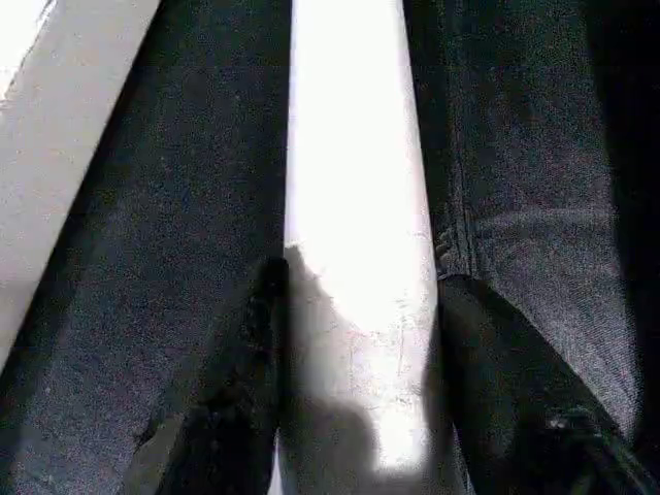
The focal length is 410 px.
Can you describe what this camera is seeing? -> Two dark gripper fingers sit on either side of a long, brightly lit white piece that runs up the middle of the view. Behind it is dark fabric with a visible seam on the right. Another pale, straight-edged surface slants across the upper left corner.
what's the real distance the spot seen at (357, 186) to point (562, 386) -> Approx. 6.1 centimeters
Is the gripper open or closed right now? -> Its two dark fingers are apart, with a long white piece between them.
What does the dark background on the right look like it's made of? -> Woven fabric, possibly denim
By what amount is the spot seen at (357, 186) deeper than point (562, 386)? -> Approx. 3.4 centimeters
